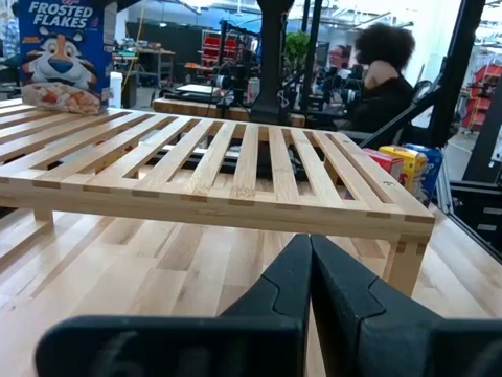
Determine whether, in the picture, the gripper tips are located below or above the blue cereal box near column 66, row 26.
below
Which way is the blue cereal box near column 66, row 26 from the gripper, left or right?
left
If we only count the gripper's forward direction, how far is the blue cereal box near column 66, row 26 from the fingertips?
26.6 centimeters
